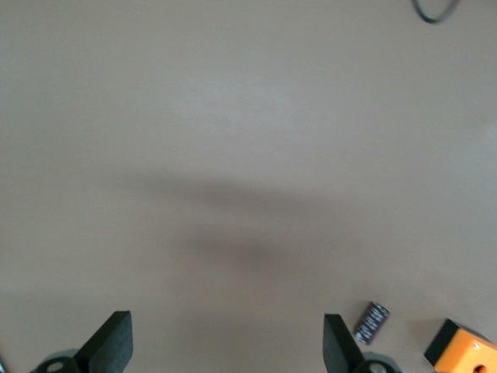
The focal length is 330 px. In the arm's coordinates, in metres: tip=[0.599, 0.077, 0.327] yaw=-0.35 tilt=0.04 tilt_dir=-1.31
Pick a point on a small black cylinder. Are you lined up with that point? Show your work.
Small black cylinder: at (370, 321)
Where the gripper would land: (238, 210)
Error right in the picture ~ 0.202 m
Error up in the picture ~ -0.177 m
Picture right, in the arm's axes = (cos(yaw), sin(yaw)) = (cos(-0.35), sin(-0.35)) = (0.939, -0.343)
Picture up, in the arm's axes = (-sin(yaw), cos(yaw)) = (0.343, 0.939)
Move = error right * picture right + error up * picture up = 0.202 * (0.939, -0.343) + (-0.177) * (0.343, 0.939) = (0.129, -0.235) m
Goal = tip + move = (0.599, 0.077) + (0.129, -0.235) = (0.728, -0.158) m
Distance to move = sqrt(0.129**2 + (-0.235)**2) = 0.268 m
Lined up (within 0.02 m)? 0.268 >= 0.02, so no
